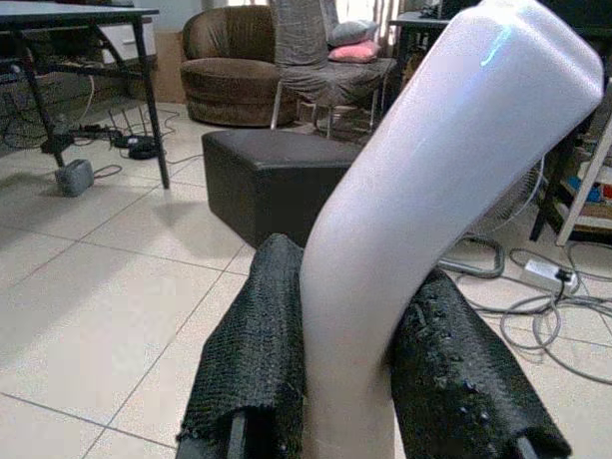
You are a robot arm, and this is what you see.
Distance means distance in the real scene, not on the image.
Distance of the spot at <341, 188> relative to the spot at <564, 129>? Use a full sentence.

Measured point to point, the spot at <564, 129> and the spot at <341, 188> are 3.6 centimeters apart.

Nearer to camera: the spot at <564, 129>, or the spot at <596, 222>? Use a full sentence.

Comparing the spot at <564, 129> and the spot at <596, 222>, the smaller distance from the camera belongs to the spot at <564, 129>.

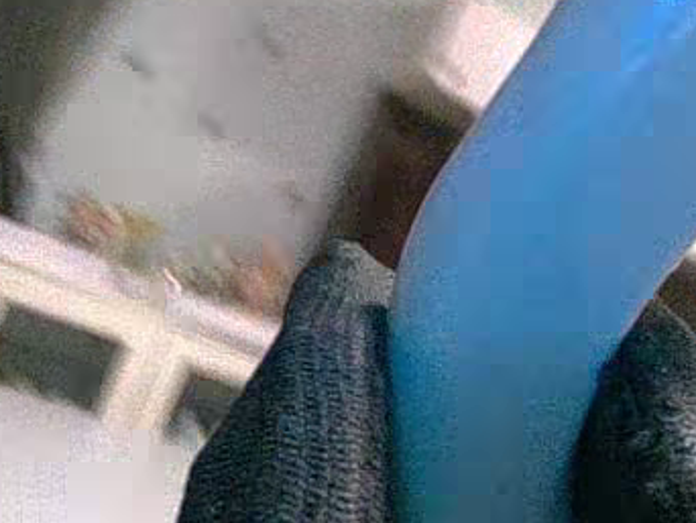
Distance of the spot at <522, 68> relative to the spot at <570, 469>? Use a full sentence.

Measured point to point, the spot at <570, 469> and the spot at <522, 68> are 3.7 centimeters apart.

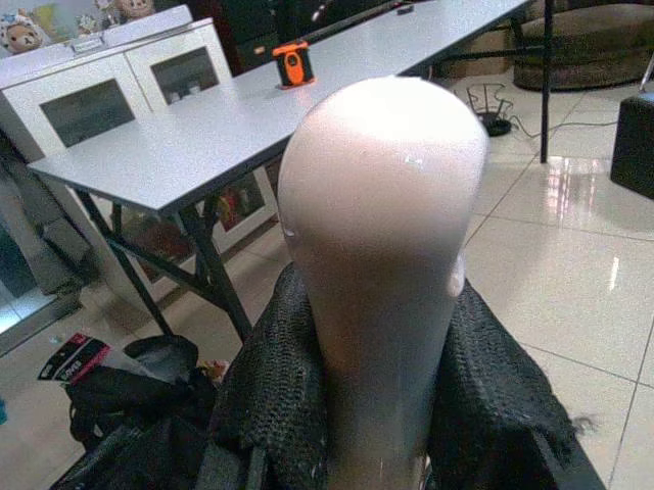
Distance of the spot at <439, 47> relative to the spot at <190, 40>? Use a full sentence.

Measured point to point, the spot at <190, 40> and the spot at <439, 47> are 86.0 centimeters apart.

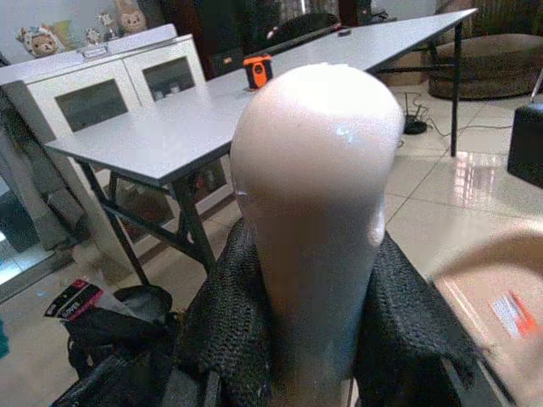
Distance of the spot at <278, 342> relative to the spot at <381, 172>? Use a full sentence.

Measured point to point, the spot at <381, 172> and the spot at <278, 342> are 3.8 centimeters apart.

